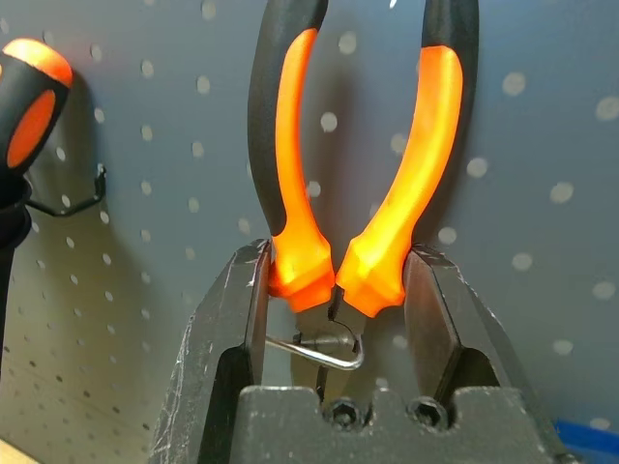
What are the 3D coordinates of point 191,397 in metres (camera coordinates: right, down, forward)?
(-0.022, 0.033, 0.076)

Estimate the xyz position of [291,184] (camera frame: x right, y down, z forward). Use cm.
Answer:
(-0.3, -1.4, 11.3)

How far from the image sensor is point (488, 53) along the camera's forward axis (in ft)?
0.344

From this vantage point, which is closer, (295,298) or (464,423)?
(464,423)

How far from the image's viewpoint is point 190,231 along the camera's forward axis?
6.70 inches

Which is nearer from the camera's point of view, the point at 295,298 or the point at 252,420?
the point at 252,420

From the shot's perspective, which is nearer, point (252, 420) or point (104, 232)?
point (252, 420)

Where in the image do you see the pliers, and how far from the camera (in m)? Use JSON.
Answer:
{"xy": [289, 194], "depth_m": 0.115}

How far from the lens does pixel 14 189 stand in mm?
143

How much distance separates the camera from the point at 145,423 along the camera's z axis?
0.825 feet

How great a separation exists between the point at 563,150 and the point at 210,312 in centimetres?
10.8

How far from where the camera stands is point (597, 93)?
0.100 metres

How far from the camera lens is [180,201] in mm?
165

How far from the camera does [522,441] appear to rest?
0.204 ft

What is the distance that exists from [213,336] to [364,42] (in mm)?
95

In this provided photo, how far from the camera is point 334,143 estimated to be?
0.130 m

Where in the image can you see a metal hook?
(338, 363)

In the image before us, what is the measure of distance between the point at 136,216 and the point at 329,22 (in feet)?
0.395

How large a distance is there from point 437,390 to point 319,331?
7.3cm
